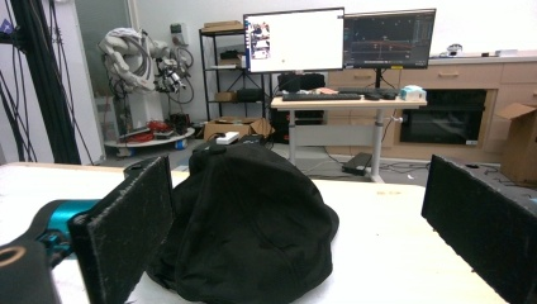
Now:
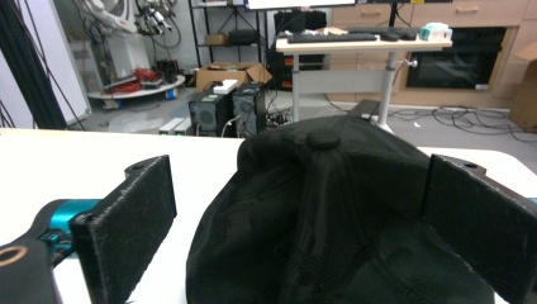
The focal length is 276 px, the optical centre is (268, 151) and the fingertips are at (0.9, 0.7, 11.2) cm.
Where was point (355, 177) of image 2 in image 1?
[234, 171]
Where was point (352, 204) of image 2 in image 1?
[235, 188]
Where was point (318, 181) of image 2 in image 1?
[208, 170]
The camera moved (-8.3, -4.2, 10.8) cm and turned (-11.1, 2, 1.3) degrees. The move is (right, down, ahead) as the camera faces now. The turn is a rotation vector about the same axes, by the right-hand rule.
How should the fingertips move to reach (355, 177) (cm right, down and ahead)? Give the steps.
In image 1: (234, 171)
Lens distortion: small
With the camera's turn undone = (234, 171) rotated by (11.1, -2, -1.3) degrees = (224, 118)
Disparity in x = 224 - 355 = -131 px
Pixels from centre = 224 - 268 = -44 px
Depth = (focal length × move right - pixels from centre × move ahead) / disparity = (276 × (-8.3) - (-44) × 10.8) / (-131) = (-2290.8 - (-475.2)) / (-131) = -1815.6 / (-131) = 13.9 cm
Right of the camera = (x - centre x) × depth / focal length = (355 - 268) × 13.9 / 276 = 4.4 cm
Down from the camera = (y - centre y) × depth / focal length = (177 - 151) × 13.9 / 276 = 1.3 cm
From the fingertips = (right, down, depth) - fingertips = (4.4, 1.3, 13.9) - (0.9, 0.7, 11.2) = (3.5, 0.6, 2.7) cm
Would the fingertips close on that exact spot? no
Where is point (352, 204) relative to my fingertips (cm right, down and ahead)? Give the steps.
In image 1: (235, 188)
Lens distortion: small
With the camera's turn undone = (235, 188) rotated by (11.1, -2, -1.3) degrees = (226, 135)
Disparity in x = 226 - 352 = -126 px
Pixels from centre = 226 - 268 = -42 px
Depth = (focal length × move right - pixels from centre × move ahead) / disparity = (276 × (-8.3) - (-42) × 10.8) / (-126) = (-2290.8 - (-453.6)) / (-126) = -1837.2 / (-126) = 14.6 cm
Right of the camera = (x - centre x) × depth / focal length = (352 - 268) × 14.6 / 276 = 4.4 cm
Down from the camera = (y - centre y) × depth / focal length = (204 - 151) × 14.6 / 276 = 2.8 cm
From the fingertips = (right, down, depth) - fingertips = (4.4, 2.8, 14.6) - (0.9, 0.7, 11.2) = (3.5, 2.1, 3.4) cm
Would the fingertips close on that exact spot? no
